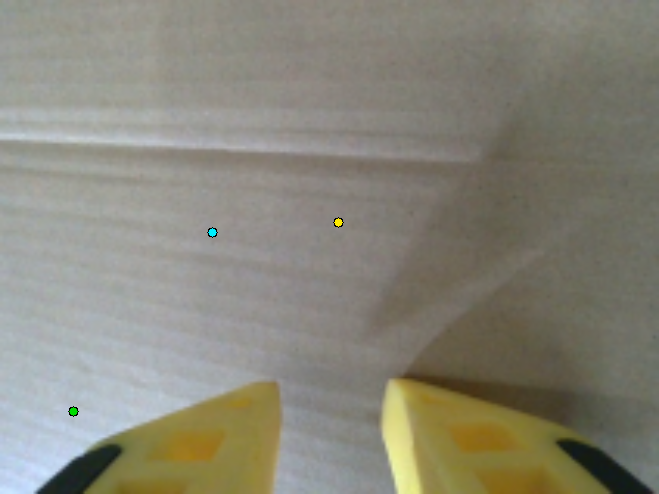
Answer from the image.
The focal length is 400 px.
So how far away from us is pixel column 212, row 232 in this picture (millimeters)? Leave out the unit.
103
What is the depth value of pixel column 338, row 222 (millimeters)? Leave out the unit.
92
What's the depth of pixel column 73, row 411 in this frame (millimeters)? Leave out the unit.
129
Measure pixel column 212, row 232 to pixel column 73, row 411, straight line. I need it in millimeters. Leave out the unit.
82
